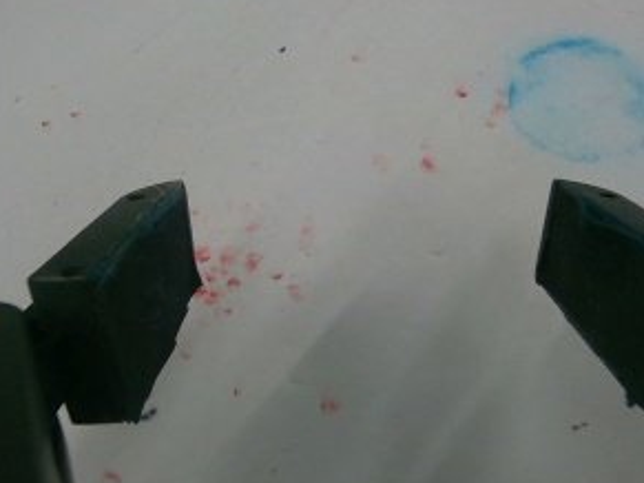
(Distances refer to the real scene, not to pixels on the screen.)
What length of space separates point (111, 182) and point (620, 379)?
0.157 m

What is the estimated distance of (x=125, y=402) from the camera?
0.256 feet

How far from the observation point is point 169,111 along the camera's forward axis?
0.177 metres

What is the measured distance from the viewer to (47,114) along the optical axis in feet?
0.626

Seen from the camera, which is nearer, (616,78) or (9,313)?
(9,313)

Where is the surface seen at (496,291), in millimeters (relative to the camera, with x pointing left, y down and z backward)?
(-45, 13, -122)

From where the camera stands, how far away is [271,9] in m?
0.193

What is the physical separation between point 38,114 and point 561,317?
0.651ft

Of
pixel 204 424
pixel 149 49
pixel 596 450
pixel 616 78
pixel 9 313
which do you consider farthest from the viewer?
pixel 149 49

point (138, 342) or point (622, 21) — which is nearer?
point (138, 342)

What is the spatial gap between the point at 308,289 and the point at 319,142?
0.166ft

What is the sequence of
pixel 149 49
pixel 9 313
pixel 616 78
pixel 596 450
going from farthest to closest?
pixel 149 49 > pixel 616 78 > pixel 596 450 > pixel 9 313

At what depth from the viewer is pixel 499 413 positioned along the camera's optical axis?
110 millimetres

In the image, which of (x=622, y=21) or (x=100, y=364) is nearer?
(x=100, y=364)

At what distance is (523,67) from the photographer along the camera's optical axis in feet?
0.502

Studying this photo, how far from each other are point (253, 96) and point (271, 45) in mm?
25

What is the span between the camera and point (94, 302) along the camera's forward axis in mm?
72

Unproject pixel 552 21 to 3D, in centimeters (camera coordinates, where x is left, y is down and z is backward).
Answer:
(-7.9, -7.5, -16.0)

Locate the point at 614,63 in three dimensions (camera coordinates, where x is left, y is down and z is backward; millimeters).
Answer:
(-92, -56, -147)

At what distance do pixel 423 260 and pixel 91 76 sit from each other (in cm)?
15.4

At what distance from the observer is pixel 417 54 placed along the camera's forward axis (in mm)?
165

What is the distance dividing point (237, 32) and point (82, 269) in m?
0.145

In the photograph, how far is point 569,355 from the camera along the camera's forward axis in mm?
112
